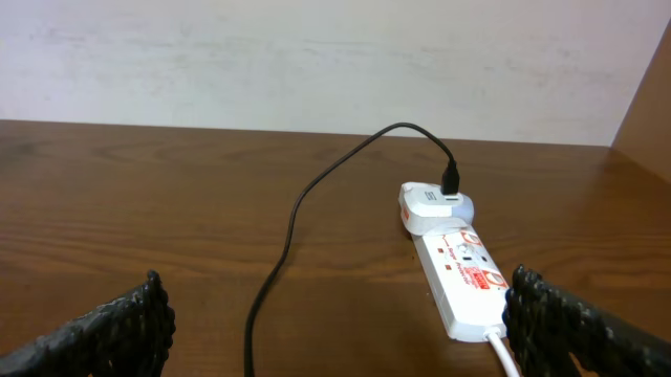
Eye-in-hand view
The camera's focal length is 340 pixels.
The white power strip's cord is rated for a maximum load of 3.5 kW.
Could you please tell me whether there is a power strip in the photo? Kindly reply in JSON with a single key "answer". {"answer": "yes"}
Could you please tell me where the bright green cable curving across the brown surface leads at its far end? The cable curving across the brown surface is black rather than bright green, and its far end leads to a white adapter.
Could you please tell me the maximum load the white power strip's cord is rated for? The white power strip's cord is rated for a maximum load of 3.5 kW.
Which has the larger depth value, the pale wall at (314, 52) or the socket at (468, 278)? pale wall
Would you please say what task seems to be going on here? The gripper seems to be being used to plug in or unplug a charging cable or adapter at a power strip.
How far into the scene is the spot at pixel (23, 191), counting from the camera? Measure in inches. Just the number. 16.4
